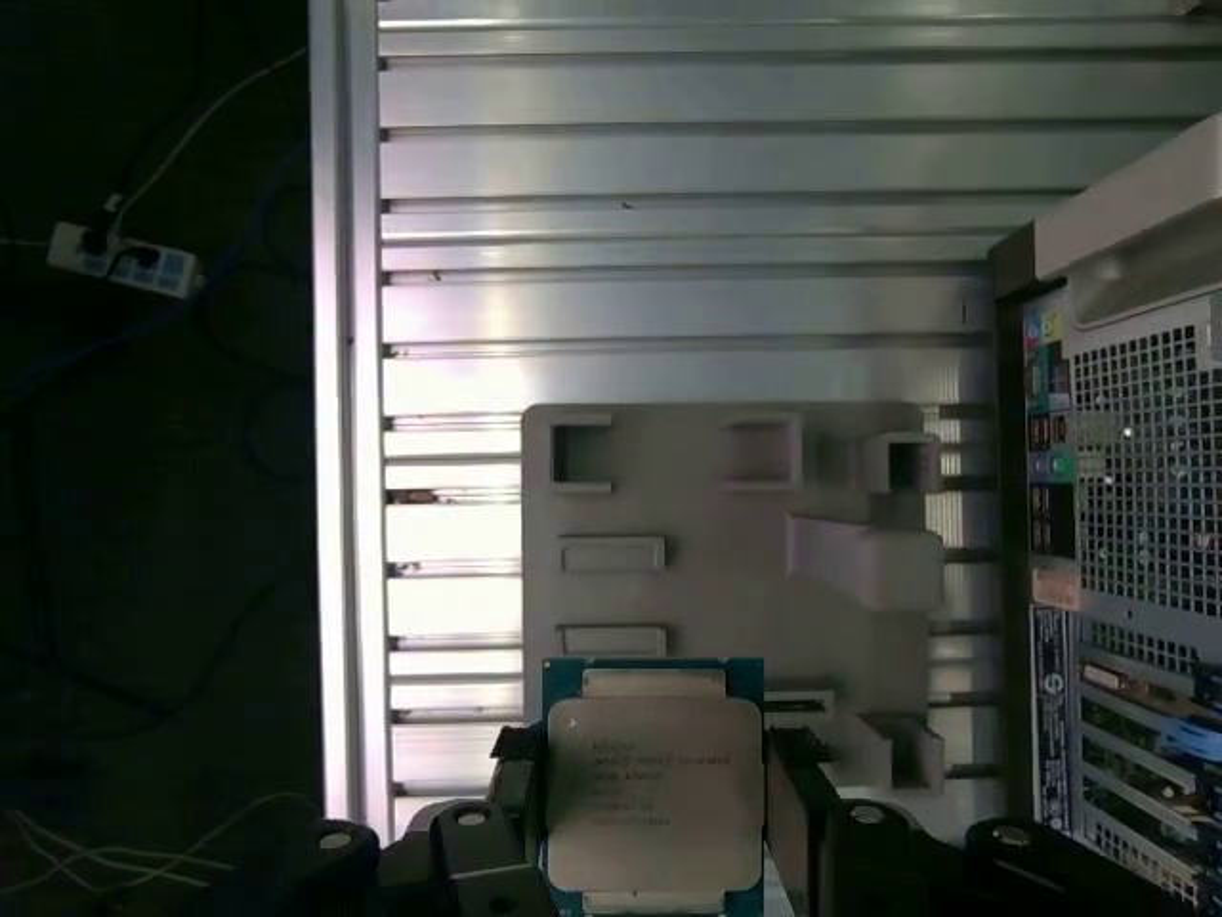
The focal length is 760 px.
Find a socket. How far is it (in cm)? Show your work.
Pixel: (176, 272)
Edge pixels: (49, 242), (198, 279)
Span in the image = sqrt((198 - 49)^2 + (279 - 242)^2) = 154 px
Real span: about 24.5 cm
Depth = focal length * real span / span in the image = 760 * 24.5 / 154 = 120.9 cm
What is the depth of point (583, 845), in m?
0.14
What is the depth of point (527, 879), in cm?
9.2
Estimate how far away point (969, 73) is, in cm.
41.7
